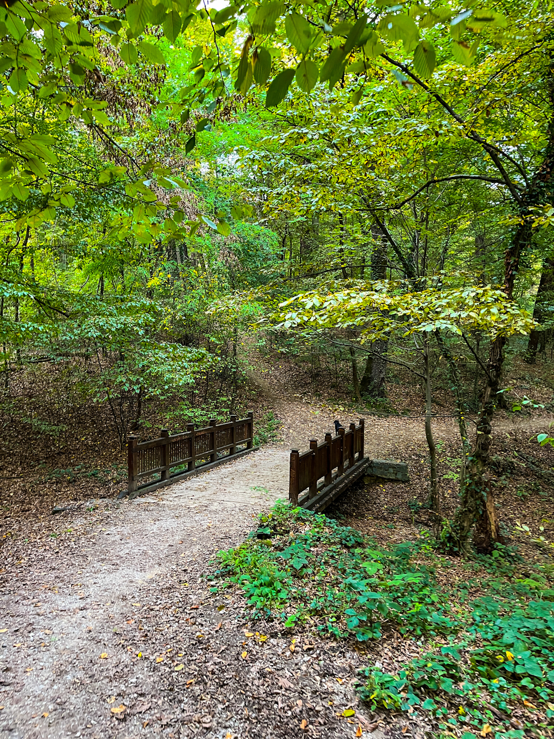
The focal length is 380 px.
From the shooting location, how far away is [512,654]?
8.89ft

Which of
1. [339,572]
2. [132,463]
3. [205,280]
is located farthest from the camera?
[205,280]

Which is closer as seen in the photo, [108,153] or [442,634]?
[442,634]

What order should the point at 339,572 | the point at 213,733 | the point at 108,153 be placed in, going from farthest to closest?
the point at 108,153
the point at 339,572
the point at 213,733

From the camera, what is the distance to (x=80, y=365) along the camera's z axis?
10.2 metres

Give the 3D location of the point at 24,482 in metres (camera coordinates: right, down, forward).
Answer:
(-5.46, 2.45, 8.16)

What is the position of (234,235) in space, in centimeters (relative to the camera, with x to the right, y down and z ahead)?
(-120, -378, 1066)

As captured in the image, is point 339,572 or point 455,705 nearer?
point 455,705

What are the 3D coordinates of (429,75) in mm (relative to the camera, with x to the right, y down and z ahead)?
(557, -1077, 1379)

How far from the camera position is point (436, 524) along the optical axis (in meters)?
6.82

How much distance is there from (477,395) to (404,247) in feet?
24.7

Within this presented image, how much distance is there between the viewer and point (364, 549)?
5078 mm

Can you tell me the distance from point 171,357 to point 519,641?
739 centimetres

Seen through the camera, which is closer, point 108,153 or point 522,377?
point 108,153

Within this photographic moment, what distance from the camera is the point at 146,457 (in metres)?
7.03

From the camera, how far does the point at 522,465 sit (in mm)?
9828

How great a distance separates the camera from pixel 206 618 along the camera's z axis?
10.7ft

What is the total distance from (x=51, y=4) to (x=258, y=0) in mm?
1177

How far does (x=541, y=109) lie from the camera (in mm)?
5465

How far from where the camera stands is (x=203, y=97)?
193 centimetres

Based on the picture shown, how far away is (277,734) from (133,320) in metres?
6.88

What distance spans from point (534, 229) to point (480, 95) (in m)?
1.95

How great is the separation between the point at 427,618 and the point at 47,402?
1217 cm
